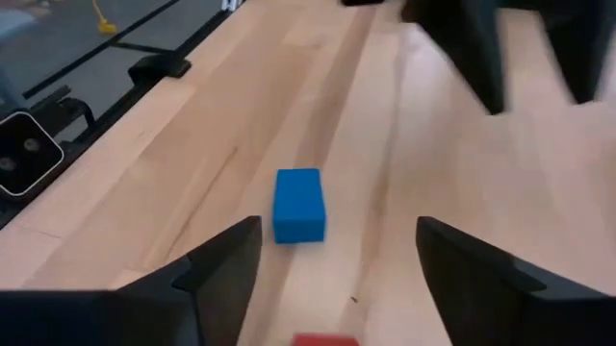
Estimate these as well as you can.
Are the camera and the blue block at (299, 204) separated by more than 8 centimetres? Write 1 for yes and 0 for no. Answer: 1
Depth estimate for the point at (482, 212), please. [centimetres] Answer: 20.1
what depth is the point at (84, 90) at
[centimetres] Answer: 171.4
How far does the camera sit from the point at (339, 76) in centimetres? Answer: 30.8
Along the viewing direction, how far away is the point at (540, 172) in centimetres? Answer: 22.3
